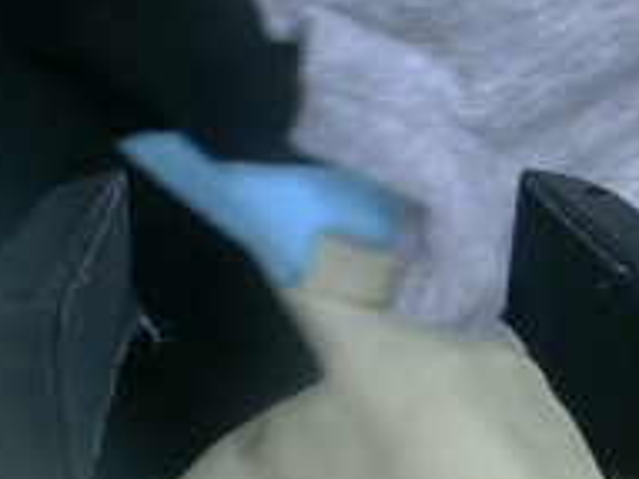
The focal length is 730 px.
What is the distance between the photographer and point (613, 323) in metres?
0.082

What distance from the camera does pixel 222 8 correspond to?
0.518ft

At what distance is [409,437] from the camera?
17.8 cm

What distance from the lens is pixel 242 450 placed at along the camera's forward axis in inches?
6.88

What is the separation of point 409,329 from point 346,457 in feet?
0.112

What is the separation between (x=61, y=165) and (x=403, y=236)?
79 millimetres

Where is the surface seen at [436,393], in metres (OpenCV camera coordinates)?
(0.027, 0.036, 0.177)

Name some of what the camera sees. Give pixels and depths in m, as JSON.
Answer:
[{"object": "grey sock", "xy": [486, 61], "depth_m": 0.146}, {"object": "black cloth", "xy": [18, 31], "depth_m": 0.157}]

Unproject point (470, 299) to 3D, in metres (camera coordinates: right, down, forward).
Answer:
(0.034, 0.013, 0.170)

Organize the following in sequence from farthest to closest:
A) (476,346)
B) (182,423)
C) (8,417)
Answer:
(476,346) → (182,423) → (8,417)

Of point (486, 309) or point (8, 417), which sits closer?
point (8, 417)

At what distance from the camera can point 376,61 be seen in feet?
0.478

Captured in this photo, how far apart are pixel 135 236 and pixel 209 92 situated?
0.120 ft

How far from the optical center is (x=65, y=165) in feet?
0.503

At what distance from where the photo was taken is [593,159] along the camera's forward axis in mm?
159

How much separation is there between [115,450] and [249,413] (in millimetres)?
38

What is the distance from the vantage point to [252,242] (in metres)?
0.177
